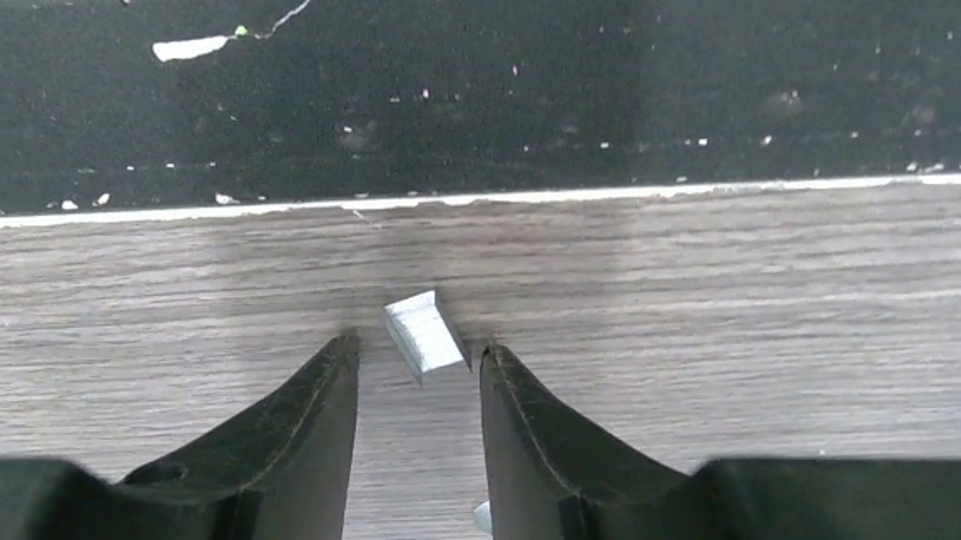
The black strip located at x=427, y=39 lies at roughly 11.1 cm from the camera.
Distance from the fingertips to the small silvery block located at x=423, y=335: 0.4 cm.
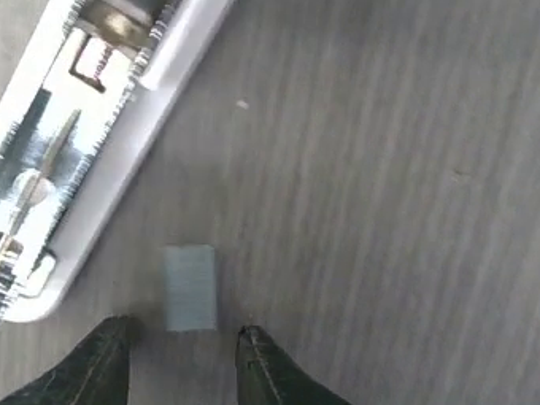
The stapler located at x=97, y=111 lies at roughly 11.0 cm from the camera.
